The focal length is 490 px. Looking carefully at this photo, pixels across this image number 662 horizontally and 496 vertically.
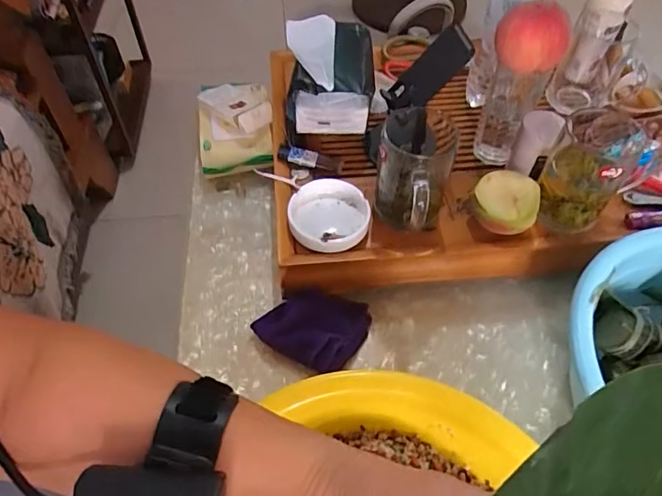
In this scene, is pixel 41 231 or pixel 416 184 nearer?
pixel 416 184

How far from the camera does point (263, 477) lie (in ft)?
0.884

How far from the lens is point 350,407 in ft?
1.313

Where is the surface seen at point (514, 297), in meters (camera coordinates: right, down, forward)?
(0.216, 0.057, 0.580)

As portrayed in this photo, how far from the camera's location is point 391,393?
0.396m

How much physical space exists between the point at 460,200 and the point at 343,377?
277 millimetres

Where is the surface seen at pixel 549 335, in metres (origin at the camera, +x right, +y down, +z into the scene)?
(0.241, 0.096, 0.547)

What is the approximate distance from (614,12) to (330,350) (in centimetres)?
56.1

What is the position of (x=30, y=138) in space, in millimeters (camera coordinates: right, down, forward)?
(-516, -189, 827)

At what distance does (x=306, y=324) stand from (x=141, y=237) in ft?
2.758

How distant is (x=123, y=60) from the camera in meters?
1.373

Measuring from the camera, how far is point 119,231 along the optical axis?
1.210 m

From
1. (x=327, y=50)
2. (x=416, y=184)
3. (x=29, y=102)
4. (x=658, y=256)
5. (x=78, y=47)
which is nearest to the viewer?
(x=416, y=184)

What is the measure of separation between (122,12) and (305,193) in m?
1.151

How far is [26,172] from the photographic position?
80.0cm

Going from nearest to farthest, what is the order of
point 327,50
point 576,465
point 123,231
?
point 576,465, point 327,50, point 123,231

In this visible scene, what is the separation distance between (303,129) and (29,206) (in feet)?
1.667

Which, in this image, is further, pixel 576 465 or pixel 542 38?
pixel 542 38

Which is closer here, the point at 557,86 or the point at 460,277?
the point at 460,277

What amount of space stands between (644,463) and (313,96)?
448mm

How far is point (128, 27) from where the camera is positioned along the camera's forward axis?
1370 mm

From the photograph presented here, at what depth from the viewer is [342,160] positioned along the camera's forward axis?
2.023ft

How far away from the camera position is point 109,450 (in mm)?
268
